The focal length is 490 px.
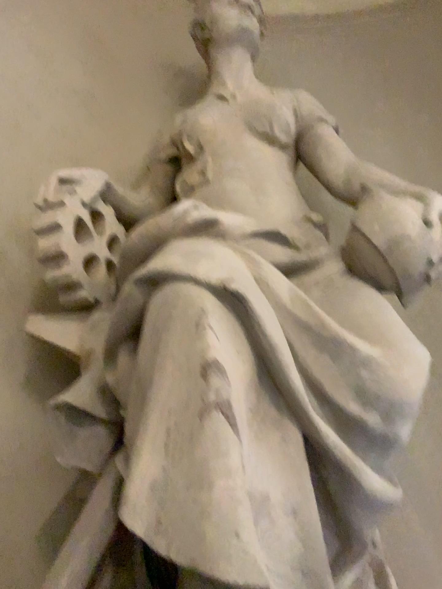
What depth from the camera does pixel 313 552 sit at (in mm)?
1168

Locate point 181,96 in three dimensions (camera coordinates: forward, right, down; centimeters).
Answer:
(307, -25, -122)

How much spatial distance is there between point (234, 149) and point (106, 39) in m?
1.41

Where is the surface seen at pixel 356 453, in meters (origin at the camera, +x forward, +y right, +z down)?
(1.39, 0.38, 0.45)

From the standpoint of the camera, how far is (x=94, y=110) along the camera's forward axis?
2754 millimetres

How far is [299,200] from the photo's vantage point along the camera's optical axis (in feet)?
7.05

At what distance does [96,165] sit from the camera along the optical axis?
2654mm

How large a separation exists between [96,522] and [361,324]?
93 cm

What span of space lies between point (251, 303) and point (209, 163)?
1.18m

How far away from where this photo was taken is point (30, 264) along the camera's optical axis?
7.50ft

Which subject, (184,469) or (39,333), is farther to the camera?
(39,333)

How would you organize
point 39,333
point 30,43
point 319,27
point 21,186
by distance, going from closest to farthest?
point 39,333
point 21,186
point 30,43
point 319,27

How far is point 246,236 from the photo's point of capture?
164 centimetres

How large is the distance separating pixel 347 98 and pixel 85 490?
2.69 metres

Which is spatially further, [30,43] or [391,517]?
[30,43]

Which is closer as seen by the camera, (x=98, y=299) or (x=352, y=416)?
(x=352, y=416)

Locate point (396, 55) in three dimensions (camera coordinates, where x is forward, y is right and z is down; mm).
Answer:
(3146, 1110, -1517)

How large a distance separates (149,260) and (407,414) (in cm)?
81

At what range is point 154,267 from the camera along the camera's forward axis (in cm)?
122

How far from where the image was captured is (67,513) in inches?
82.0

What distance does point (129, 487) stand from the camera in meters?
0.99

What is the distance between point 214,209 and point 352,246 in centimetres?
60

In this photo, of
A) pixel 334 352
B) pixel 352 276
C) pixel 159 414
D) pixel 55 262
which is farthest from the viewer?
pixel 55 262
